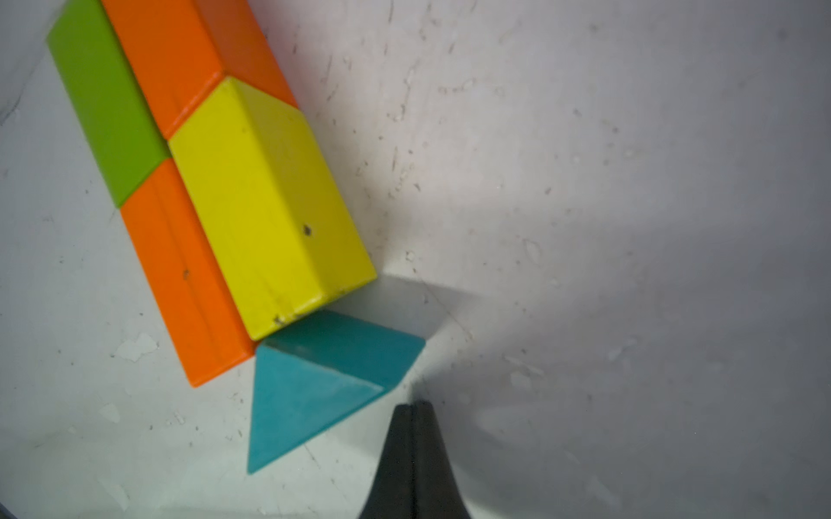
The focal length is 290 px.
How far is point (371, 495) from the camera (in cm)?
6.1
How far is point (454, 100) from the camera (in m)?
0.086
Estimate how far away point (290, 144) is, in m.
0.085
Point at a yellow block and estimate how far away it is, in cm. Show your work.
Pixel: (292, 258)
Edges: (215, 90), (315, 309)
Size in the image = sqrt((315 - 215)^2 + (309 - 90)^2) = 241 px
Actual size: about 6.0 cm
Depth = focal length * actual size / size in the image = 290 * 6.0 / 241 = 7.2 cm
